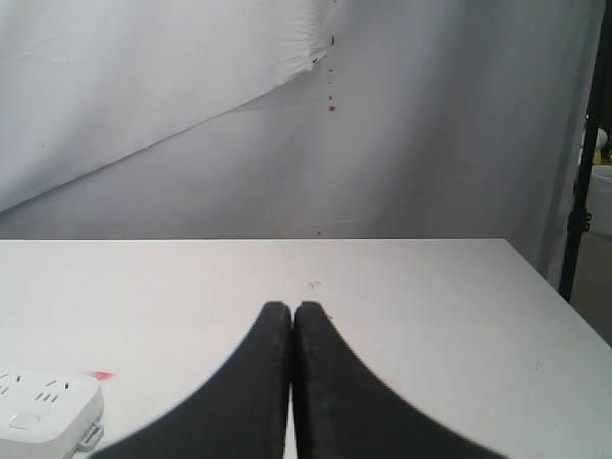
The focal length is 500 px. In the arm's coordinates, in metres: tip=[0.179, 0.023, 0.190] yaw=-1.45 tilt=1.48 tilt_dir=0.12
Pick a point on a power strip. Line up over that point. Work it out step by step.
Power strip: at (25, 412)
Where the gripper would land: below the picture
Offset right in the picture ≈ -0.185 m
Offset up in the picture ≈ 0.177 m
Picture right, in the arm's axes = (cos(yaw), sin(yaw)) = (cos(-1.45), sin(-1.45)) = (0.121, -0.993)
Picture up, in the arm's axes = (-sin(yaw), cos(yaw)) = (0.993, 0.121)
Move = offset right × picture right + offset up × picture up = -0.185 × (0.121, -0.993) + 0.177 × (0.993, 0.121) = (0.153, 0.205) m
Target = tip + move = (0.179, 0.023) + (0.153, 0.205) = (0.332, 0.228) m
Length of the move = √(0.153² + 0.205²) = 0.256 m
Lined up already (within 0.02 m)? 0.256 ≥ 0.02, so no
